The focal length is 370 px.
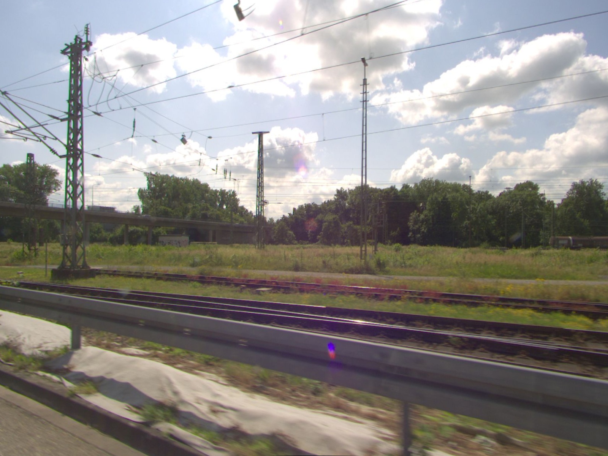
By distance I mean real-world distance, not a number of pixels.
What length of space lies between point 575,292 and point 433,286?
463 cm

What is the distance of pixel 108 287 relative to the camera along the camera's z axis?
561 inches

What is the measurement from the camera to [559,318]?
865 centimetres

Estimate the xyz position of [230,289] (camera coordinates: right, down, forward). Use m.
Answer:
(-2.72, 2.22, 13.92)

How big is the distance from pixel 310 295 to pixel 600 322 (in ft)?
25.4

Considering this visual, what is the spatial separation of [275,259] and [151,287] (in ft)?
42.5

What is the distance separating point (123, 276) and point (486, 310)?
17062 millimetres

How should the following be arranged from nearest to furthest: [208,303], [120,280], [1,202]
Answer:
[208,303], [120,280], [1,202]

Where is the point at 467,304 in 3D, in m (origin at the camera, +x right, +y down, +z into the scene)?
(4.80, 2.17, 10.80)

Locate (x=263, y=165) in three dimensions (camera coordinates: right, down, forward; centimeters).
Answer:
(-470, -700, 4404)

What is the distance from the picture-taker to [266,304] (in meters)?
10.1

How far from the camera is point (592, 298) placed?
12.1 m

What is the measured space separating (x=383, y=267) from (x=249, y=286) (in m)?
10.2

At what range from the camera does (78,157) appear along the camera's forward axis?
1768cm

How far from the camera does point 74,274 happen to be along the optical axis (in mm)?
17022

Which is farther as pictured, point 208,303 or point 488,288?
point 488,288

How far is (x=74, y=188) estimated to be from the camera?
17497mm

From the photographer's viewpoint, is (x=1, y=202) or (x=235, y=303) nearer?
(x=235, y=303)

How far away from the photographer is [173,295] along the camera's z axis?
11.6 m

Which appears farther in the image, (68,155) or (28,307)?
(68,155)

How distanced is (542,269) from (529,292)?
10.2m

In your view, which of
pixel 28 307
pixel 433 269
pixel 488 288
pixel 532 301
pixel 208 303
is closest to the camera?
pixel 28 307

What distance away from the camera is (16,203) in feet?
235
